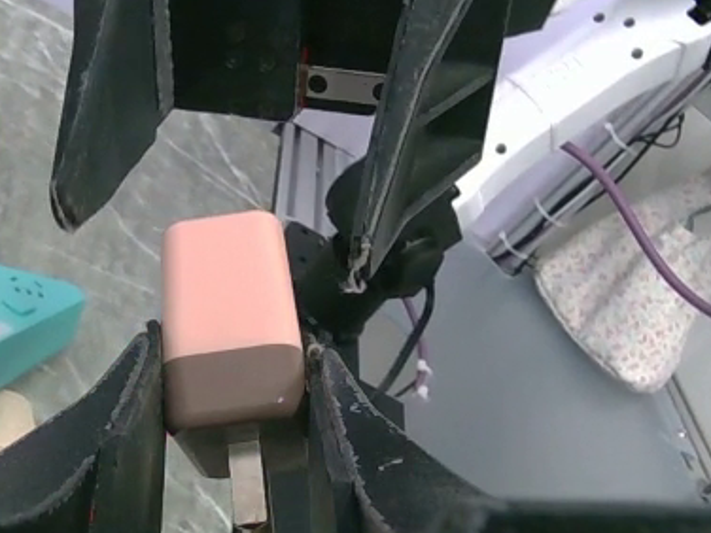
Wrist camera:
Measure how far pixel x=479, y=46 and pixel x=214, y=307 are from each other. Measure in m. Just the number.
Answer:
0.106
Measure how far pixel x=352, y=318 and pixel x=541, y=2 are from each other. Measure in m. Just the number.
Answer:
0.289
Measure how far pixel x=186, y=312 and pixel x=82, y=208 are from each other. Measure in m. Just the number.
Answer:
0.050
In terms of depth, which comes first from the camera: pixel x=541, y=2 or pixel x=352, y=318?
Answer:
pixel x=541, y=2
